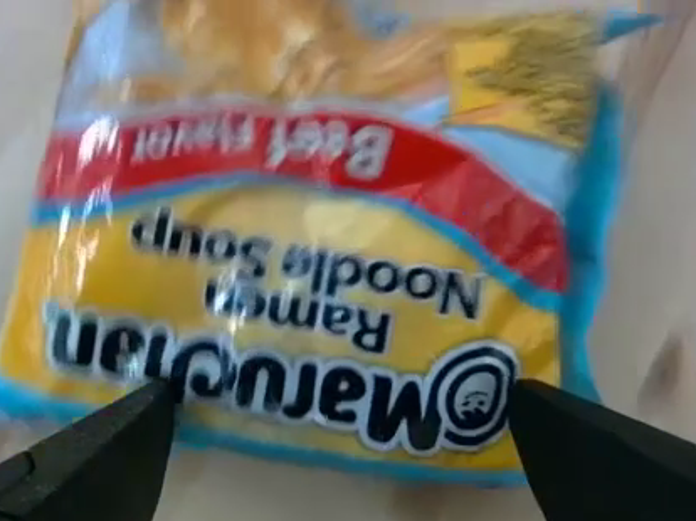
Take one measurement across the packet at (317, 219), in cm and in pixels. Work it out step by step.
Physical size: about 14.1 cm
Endpoints: (39, 183), (599, 256)
Apparent size = sqrt((599 - 39)^2 + (256 - 183)^2) = 565 px
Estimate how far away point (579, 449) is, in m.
0.084
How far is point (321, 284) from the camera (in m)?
0.103
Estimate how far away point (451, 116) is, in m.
0.107
